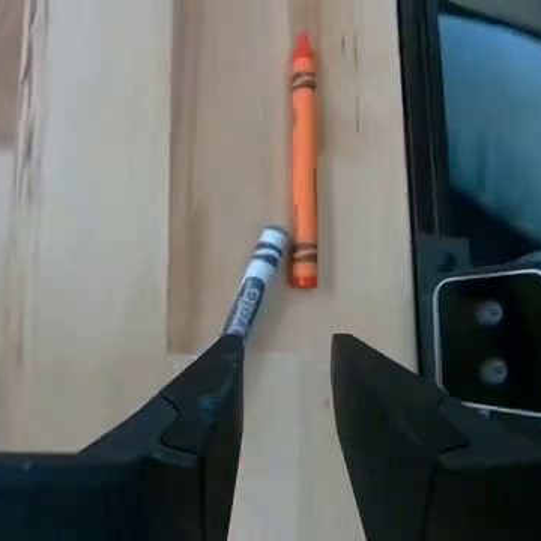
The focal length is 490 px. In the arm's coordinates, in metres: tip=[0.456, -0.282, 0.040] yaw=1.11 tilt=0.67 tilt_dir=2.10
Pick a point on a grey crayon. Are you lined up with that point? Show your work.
Grey crayon: pixel (253, 286)
Spot straight below the gripper: (225, 362)
Gap right in the picture ≈ 0.006 m
Gap up in the picture ≈ 0.023 m
Picture right, in the arm's axes = (cos(yaw), sin(yaw)) = (cos(1.11), sin(1.11)) = (0.445, 0.896)
Picture up, in the arm's axes = (-sin(yaw), cos(yaw)) = (-0.896, 0.445)
Move = gap right × picture right + gap up × picture up = 0.006 × (0.445, 0.896) + 0.023 × (-0.896, 0.445) = (-0.018, 0.016) m
Goal = tip + move = (0.456, -0.282) + (-0.018, 0.016) = (0.438, -0.266) m
Distance to move = √((-0.018)² + 0.016²) = 0.024 m
Lined up (within 0.02 m)? 0.024 ≥ 0.02, so no
